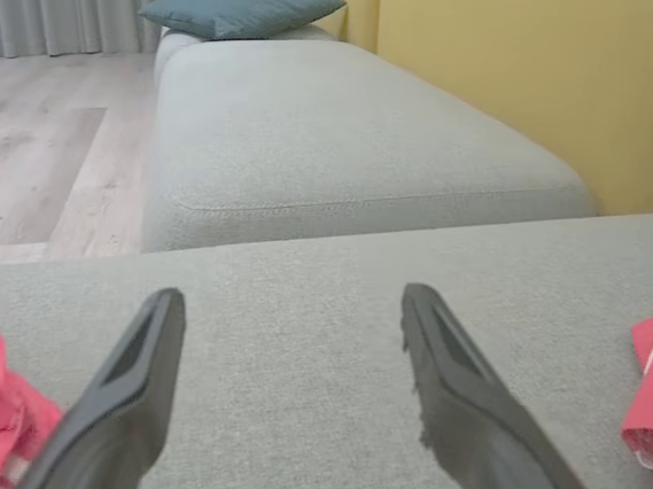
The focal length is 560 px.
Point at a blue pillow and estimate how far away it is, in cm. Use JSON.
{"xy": [246, 8], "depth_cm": 160.2}
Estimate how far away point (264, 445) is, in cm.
26.1
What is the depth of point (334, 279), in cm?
39.8
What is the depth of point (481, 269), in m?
0.406
